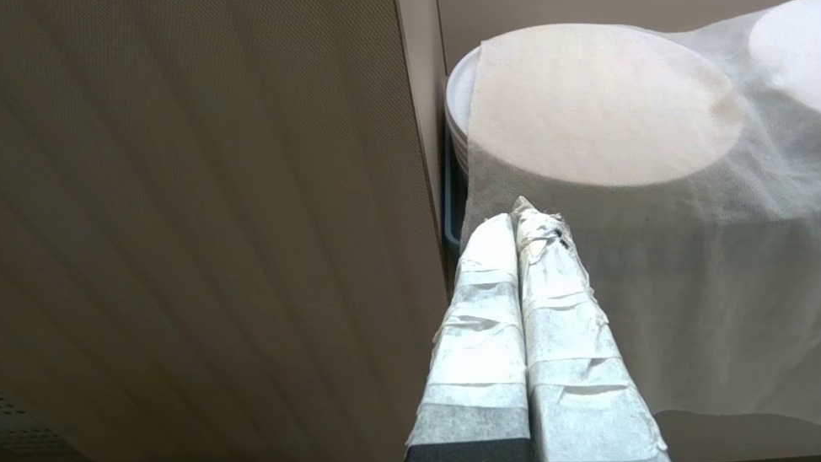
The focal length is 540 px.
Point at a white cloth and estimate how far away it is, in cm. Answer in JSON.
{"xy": [772, 288], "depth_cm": 41.7}
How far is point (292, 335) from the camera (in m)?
0.424
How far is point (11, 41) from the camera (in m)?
0.255
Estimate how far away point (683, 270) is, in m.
0.398
